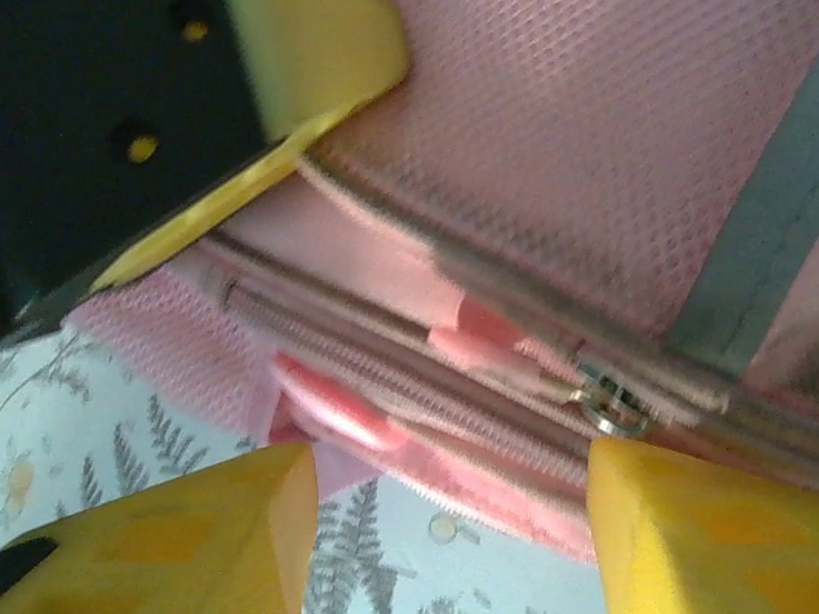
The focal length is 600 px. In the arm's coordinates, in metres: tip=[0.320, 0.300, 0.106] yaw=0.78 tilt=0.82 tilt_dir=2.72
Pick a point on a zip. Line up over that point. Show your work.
Zip: pixel (410, 360)
Where the gripper would land: (498, 465)
Gap right in the image ≈ -0.013 m
Gap up in the image ≈ 0.020 m
Image right, in the arm's axes = (cos(yaw), sin(yaw)) = (cos(0.78), sin(0.78)) = (0.711, 0.703)
Image up, in the arm's axes = (-sin(yaw), cos(yaw)) = (-0.703, 0.711)
Move = gap right × image right + gap up × image up = -0.013 × (0.711, 0.703) + 0.020 × (-0.703, 0.711) = (-0.023, 0.005) m
New position = tip + move = (0.320, 0.300) + (-0.023, 0.005) = (0.297, 0.305) m
Distance to move = √((-0.023)² + 0.005²) = 0.024 m
Lined up to begin with (within 0.02 m)? 0.024 ≥ 0.02, so no
